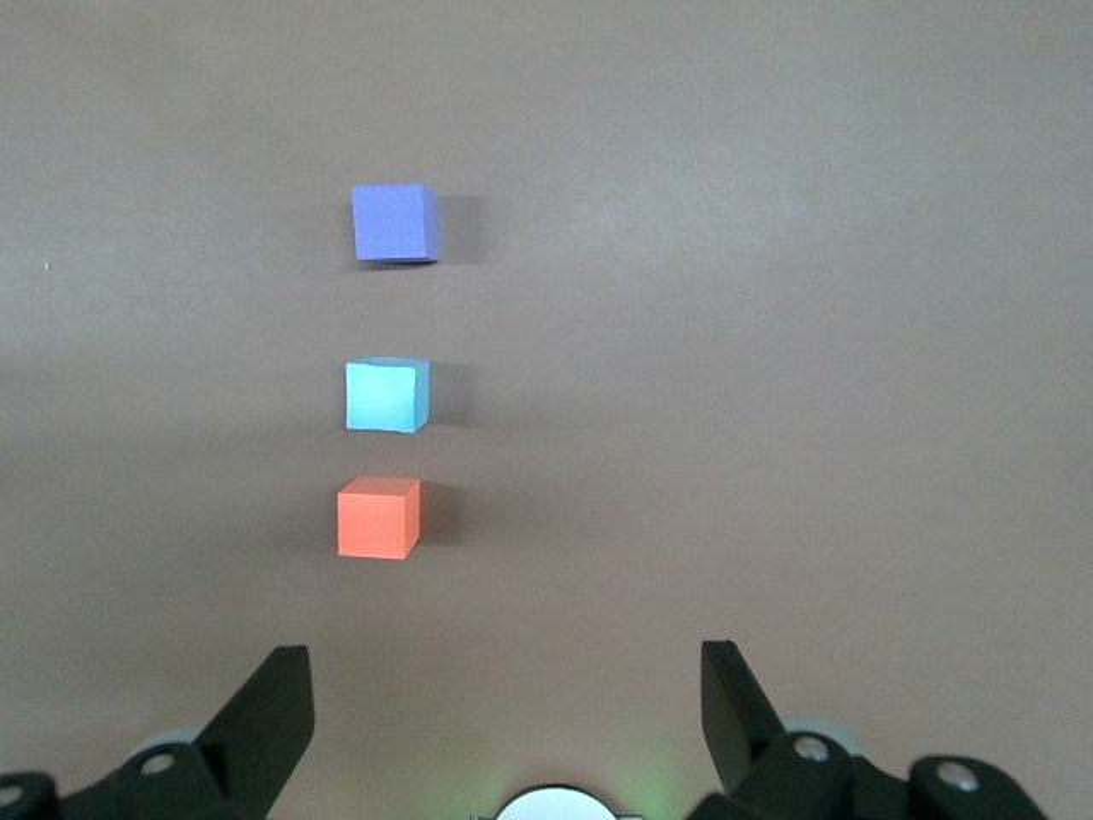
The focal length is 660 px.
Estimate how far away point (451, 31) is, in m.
0.58
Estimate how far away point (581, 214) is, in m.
0.60
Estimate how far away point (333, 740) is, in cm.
71.8
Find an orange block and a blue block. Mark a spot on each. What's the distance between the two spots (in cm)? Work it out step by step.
Orange block: pixel (378, 508), depth ≈ 60.2 cm
Blue block: pixel (397, 221), depth ≈ 55.0 cm
Difference across the image ≈ 24.8 cm
Depth difference = 60.2 - 55.0 = 5.2 cm
Straight-line distance = sqrt(difference across the image^2 + depth difference^2) = sqrt(24.8^2 + 5.2^2) = 25.3 cm
